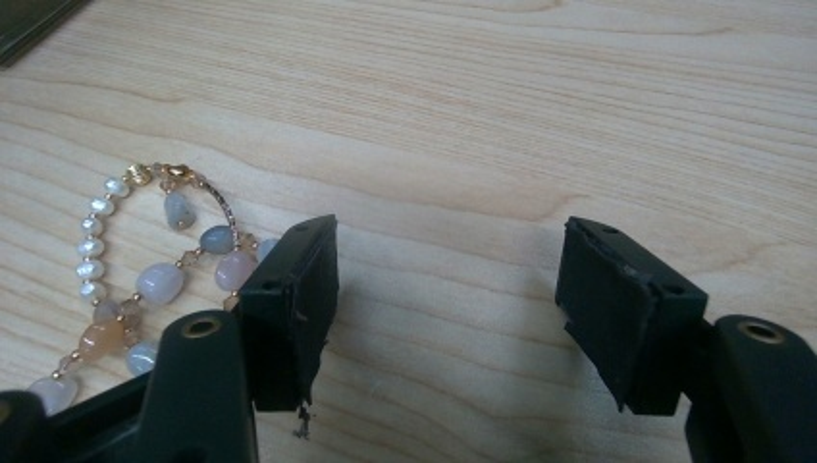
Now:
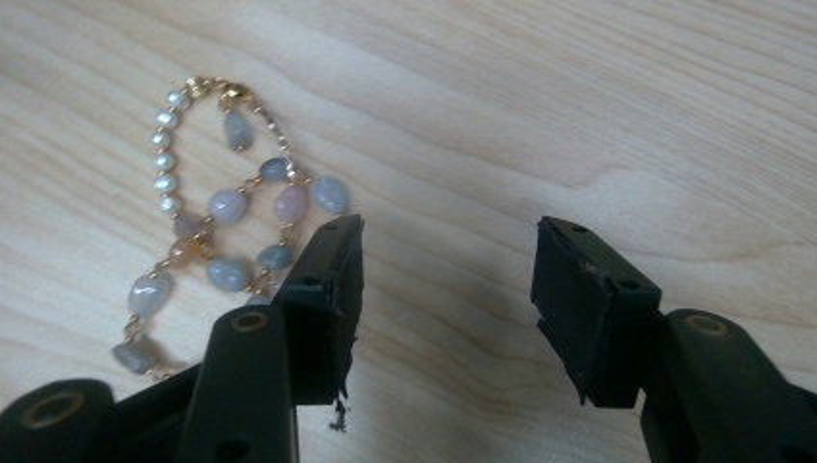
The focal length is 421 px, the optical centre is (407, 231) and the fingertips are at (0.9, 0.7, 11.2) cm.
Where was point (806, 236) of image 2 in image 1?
[786, 236]
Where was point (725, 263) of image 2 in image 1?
[717, 272]
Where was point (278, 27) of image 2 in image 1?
[228, 120]
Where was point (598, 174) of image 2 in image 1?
[559, 205]
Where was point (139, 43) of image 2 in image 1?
[83, 146]
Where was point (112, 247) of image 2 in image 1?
[12, 354]
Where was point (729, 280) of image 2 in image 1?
[729, 289]
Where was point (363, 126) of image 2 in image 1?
[312, 191]
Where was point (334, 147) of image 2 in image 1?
[283, 214]
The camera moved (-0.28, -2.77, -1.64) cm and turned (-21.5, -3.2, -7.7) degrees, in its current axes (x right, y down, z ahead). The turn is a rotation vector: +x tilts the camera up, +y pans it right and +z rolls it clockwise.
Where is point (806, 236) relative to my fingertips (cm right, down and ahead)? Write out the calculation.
Match in image 1: (786, 236)
Lens distortion: small
Without the rotation = (786, 236) rotated by (21.5, 3.2, 7.7) degrees = (857, 127)
Shift in y = 127 - 236 = -109 px
Pixels from centre = 127 - 231 = -104 px
Depth = (focal length * move down - pixels from centre * move ahead) / shift = (421 * (-2.77) - (-104) * (-1.64)) / (-109) = (-1166.17 - 170.56) / (-109) = -1336.73 / (-109) = 12.3 cm
Right of the camera ≈ 11.8 cm
Down from the camera ≈ 0.2 cm
Offset = (right, down, depth) - fingertips = (11.8, 0.2, 12.3) - (0.9, 0.7, 11.2) = (10.9, -0.5, 1.1) cm
Between the fingers? no
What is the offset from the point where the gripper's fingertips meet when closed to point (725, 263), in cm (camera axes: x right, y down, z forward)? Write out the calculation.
Match in image 1: (717, 272)
Lens distortion: small
Without the rotation = (717, 272) rotated by (21.5, 3.2, 7.7) degrees = (762, 156)
Shift in y = 156 - 263 = -107 px
Pixels from centre = 156 - 231 = -75 px
Depth = (focal length * move down - pixels from centre * move ahead) / shift = (421 * (-2.77) - (-75) * (-1.64)) / (-107) = (-1166.17 - 123) / (-107) = -1289.17 / (-107) = 12.0 cm
Right of the camera = (x - centre x) * depth / focal length = (725 - 407) * 12.0 / 421 = 9.1 cm
Down from the camera = (y - centre y) * depth / focal length = (263 - 231) * 12.0 / 421 = 0.9 cm
Offset = (right, down, depth) - fingertips = (9.1, 0.9, 12.0) - (0.9, 0.7, 11.2) = (8.2, 0.2, 0.8) cm
Between the fingers? no
